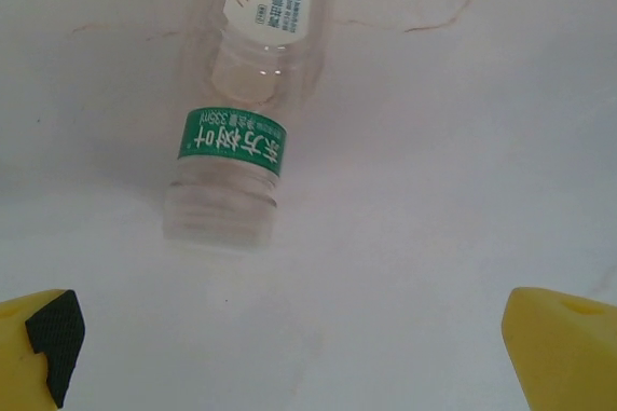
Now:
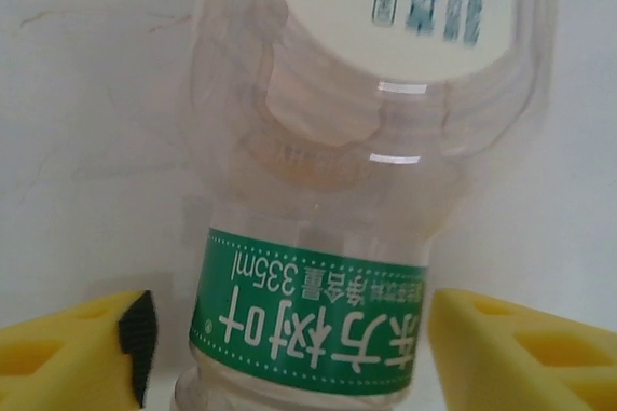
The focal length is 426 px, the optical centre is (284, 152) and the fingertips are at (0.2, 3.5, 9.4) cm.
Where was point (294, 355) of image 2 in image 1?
[226, 146]
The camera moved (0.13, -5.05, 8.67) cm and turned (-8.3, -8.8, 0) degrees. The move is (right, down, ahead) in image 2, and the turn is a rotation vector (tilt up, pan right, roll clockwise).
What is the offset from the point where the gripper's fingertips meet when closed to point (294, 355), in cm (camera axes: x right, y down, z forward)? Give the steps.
Match in image 1: (226, 146)
Lens distortion: small
With the camera's turn undone = (226, 146) rotated by (8.3, 8.8, 0) degrees = (292, 84)
Parallax in y = 84 - 355 = -271 px
Pixels from centre = 84 - 152 = -68 px
Depth = (focal length · move down - pixels from centre · move ahead) / parallax = (426 · (-5.05) - (-68) · 8.67) / (-271) = (-2151.3 - (-589.56)) / (-271) = -1561.74 / (-271) = 5.8 cm
Right of the camera = (x - centre x) · depth / focal length = (294 - 284) · 5.8 / 426 = 0.1 cm
Down from the camera = (y - centre y) · depth / focal length = (355 - 152) · 5.8 / 426 = 2.8 cm
From the fingertips = (right, down, depth) - fingertips = (0.1, 2.8, 5.8) - (0.2, 3.5, 9.4) = (-0.1, -0.7, -3.6) cm
Would closing now pinch that exact spot? no
